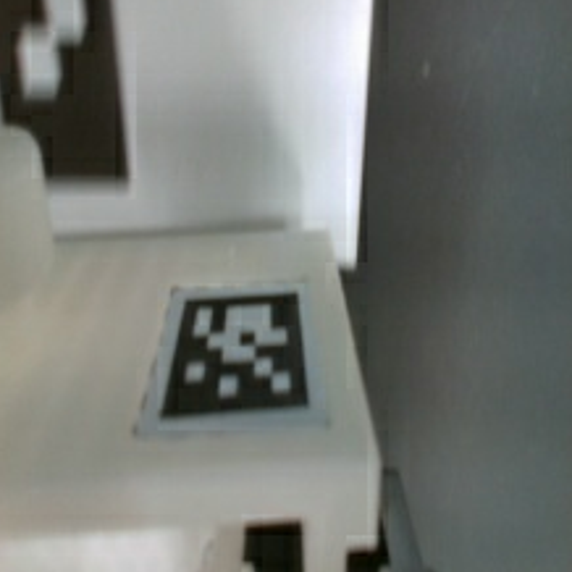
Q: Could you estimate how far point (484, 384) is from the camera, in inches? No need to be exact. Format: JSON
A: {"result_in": 4}
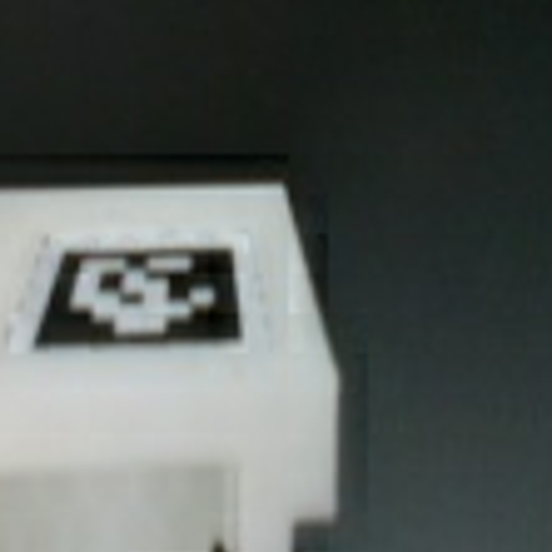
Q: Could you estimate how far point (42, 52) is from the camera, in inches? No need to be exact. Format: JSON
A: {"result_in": 5}
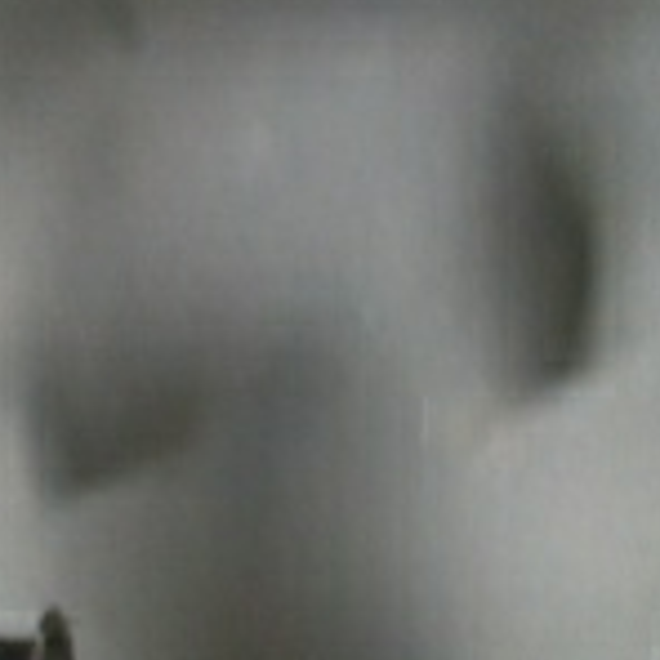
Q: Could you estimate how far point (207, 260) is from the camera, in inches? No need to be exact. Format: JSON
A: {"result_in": 3}
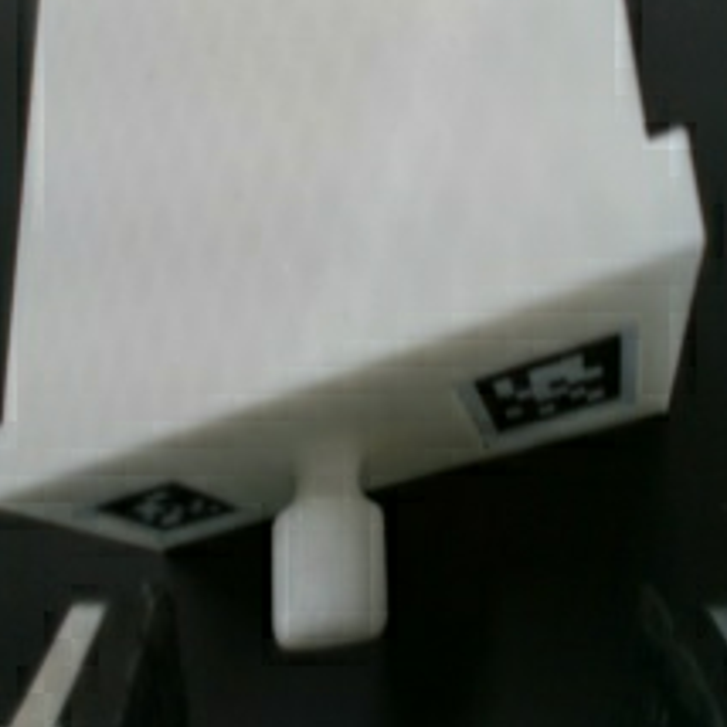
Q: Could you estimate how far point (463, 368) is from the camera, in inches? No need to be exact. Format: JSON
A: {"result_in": 3}
